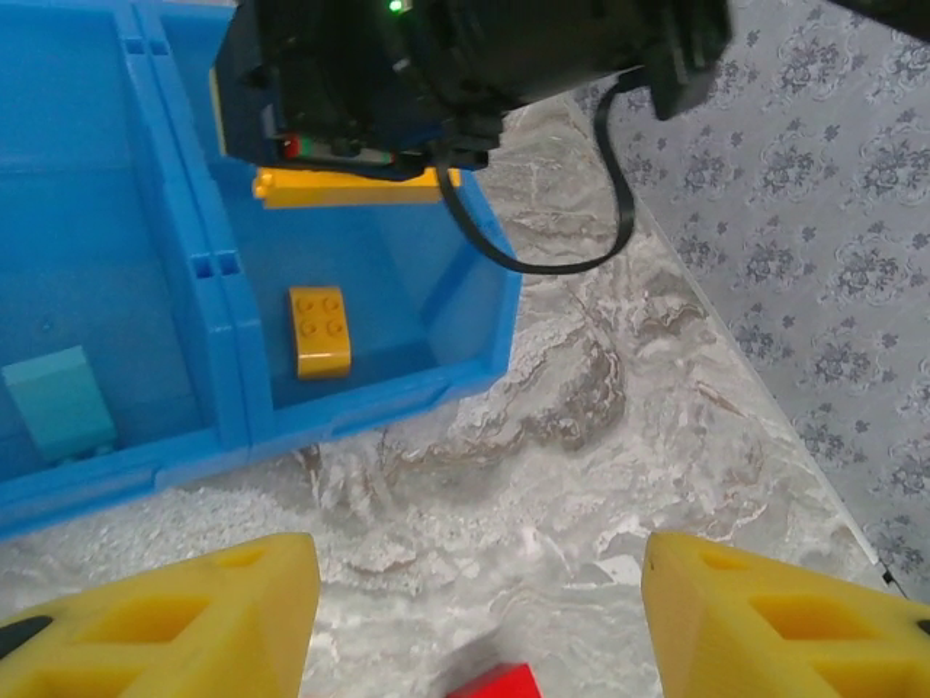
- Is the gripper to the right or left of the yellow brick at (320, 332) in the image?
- Right.
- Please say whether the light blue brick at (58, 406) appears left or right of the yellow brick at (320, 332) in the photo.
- Left.
